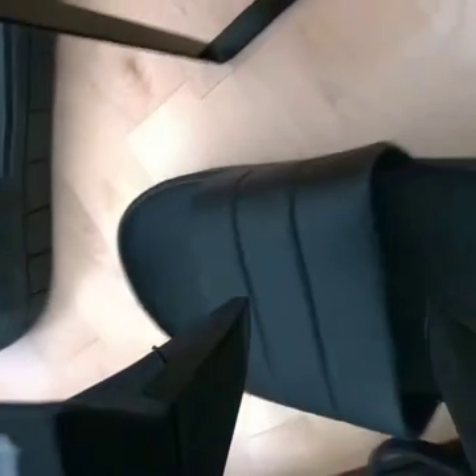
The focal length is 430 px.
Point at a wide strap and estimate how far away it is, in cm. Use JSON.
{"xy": [286, 233], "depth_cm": 13.9}
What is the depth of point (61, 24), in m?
0.114
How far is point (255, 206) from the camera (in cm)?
14.2
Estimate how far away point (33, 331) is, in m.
0.278
